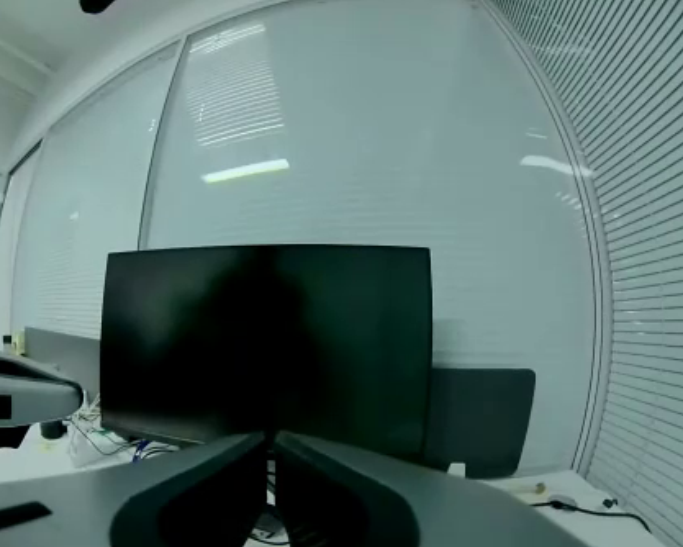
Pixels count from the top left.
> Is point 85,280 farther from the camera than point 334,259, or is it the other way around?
Point 85,280
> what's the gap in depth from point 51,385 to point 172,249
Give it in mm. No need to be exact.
299 millimeters
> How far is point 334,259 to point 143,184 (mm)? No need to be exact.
757 millimeters
